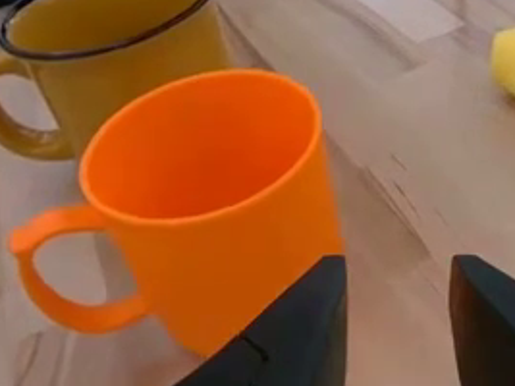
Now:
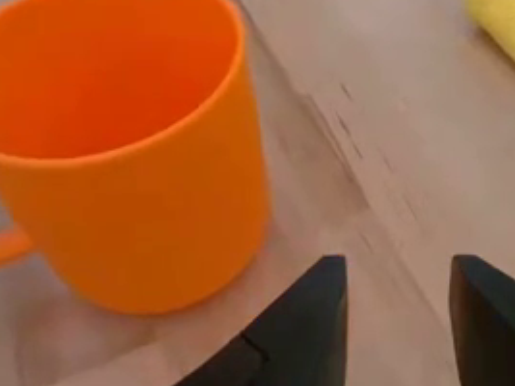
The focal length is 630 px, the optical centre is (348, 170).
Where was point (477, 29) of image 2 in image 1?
[506, 96]
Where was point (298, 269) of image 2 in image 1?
[374, 314]
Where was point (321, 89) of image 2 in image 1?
[374, 161]
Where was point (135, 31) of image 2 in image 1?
[224, 121]
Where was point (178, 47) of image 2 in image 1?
[260, 130]
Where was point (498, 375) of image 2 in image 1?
on the gripper
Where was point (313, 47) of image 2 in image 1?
[363, 127]
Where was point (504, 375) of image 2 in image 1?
on the gripper
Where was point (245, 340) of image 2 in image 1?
on the gripper
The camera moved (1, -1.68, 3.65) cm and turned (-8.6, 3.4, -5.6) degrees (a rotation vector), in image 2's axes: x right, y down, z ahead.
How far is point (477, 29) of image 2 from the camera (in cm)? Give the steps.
Match in image 1: (506, 96)
Lens distortion: small
Corrected for the turn = (506, 96) rotated by (8.6, -3.4, 5.6) degrees = (482, 14)
Parallax in y = 14 - 29 = -15 px
Pixels from centre = 14 - 170 = -156 px
Depth = (focal length × move down - pixels from centre × move ahead) / parallax = (630 × (-1.68) - (-156) × 3.65) / (-15) = (-1058.4 - (-569.4)) / (-15) = -489 / (-15) = 32.6 cm
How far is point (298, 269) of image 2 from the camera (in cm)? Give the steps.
Match in image 1: (374, 314)
Lens distortion: small
Corrected for the turn = (374, 314) rotated by (8.6, -3.4, 5.6) degrees = (327, 217)
Parallax in y = 217 - 269 = -52 px
Pixels from centre = 217 - 170 = 47 px
Depth = (focal length × move down - pixels from centre × move ahead) / parallax = (630 × (-1.68) - 47 × 3.65) / (-52) = (-1058.4 - 171.55) / (-52) = -1229.95 / (-52) = 23.7 cm
